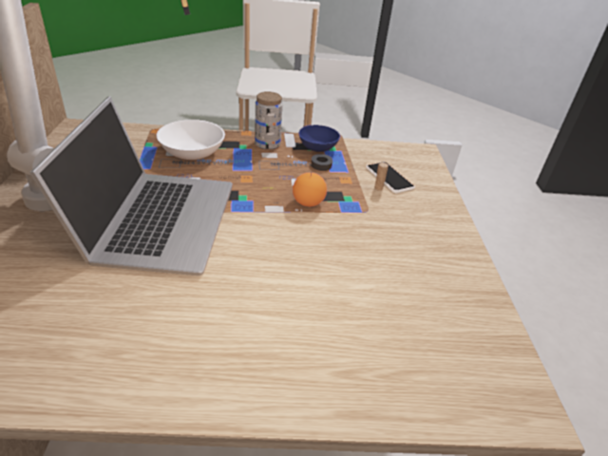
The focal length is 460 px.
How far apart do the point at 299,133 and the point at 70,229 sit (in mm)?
688

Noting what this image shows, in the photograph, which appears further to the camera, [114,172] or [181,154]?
[181,154]

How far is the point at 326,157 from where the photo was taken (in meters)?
1.264

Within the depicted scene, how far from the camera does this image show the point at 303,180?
3.483 ft

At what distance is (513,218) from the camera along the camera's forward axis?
2550 mm

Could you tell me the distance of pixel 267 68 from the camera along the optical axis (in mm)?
2792

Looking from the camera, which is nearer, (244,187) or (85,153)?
(85,153)

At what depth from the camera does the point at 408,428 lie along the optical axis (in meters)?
0.677

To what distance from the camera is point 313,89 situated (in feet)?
8.471

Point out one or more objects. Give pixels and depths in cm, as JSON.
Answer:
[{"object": "laptop", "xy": [128, 201], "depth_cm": 104.2}, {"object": "bowl", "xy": [318, 137], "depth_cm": 136.9}]

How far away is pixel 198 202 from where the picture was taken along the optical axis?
1060mm

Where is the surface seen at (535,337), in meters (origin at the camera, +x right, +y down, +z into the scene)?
(0.940, 0.446, 1.874)

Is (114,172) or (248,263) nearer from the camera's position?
(248,263)

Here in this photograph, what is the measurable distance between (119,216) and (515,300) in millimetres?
1723

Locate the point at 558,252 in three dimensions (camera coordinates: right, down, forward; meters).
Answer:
(1.287, 0.123, 2.336)

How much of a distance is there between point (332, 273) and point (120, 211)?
1.585 feet

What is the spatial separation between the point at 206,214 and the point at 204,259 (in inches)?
5.99

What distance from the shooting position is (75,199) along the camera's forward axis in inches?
33.86
